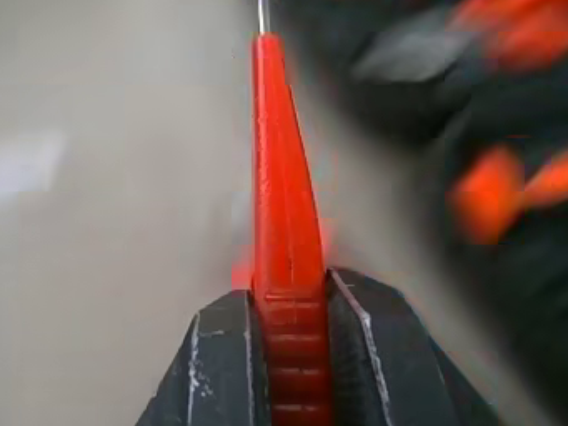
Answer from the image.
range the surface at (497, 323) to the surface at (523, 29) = 4.9 in.
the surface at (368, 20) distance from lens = 9.6 in.
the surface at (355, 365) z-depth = 2.9 in.
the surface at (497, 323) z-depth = 6.8 in.
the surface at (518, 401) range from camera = 6.3 in.
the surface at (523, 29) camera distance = 9.7 in.
